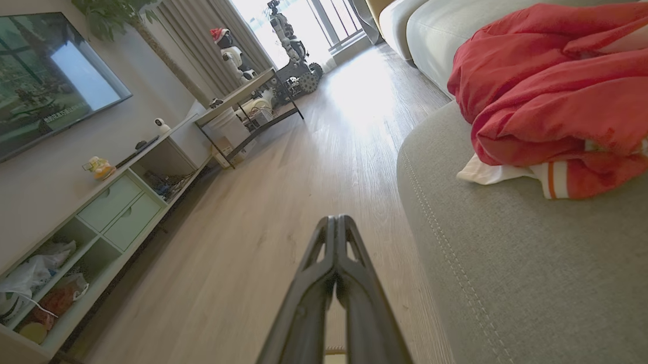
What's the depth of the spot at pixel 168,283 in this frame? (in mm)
1386 mm
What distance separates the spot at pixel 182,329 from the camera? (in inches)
40.5 in
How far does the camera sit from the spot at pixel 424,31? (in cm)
104.3 cm
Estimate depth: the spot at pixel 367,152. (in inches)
50.9 in
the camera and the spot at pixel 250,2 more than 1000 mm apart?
yes
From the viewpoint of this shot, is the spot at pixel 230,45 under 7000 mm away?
yes
